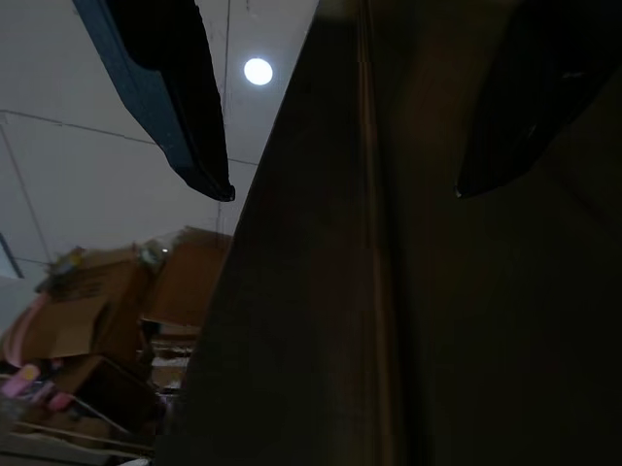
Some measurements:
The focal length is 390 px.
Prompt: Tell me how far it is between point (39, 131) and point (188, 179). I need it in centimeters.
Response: Roughly 102.5 cm in a straight line.

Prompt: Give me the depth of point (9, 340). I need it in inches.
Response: Estimated at 35.6 in.

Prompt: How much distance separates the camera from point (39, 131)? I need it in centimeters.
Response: That's 88.5 cm.

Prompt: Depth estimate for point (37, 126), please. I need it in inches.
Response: Depth: 34.6 in.

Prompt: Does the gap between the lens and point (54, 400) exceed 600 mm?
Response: yes

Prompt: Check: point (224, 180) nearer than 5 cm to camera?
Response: no

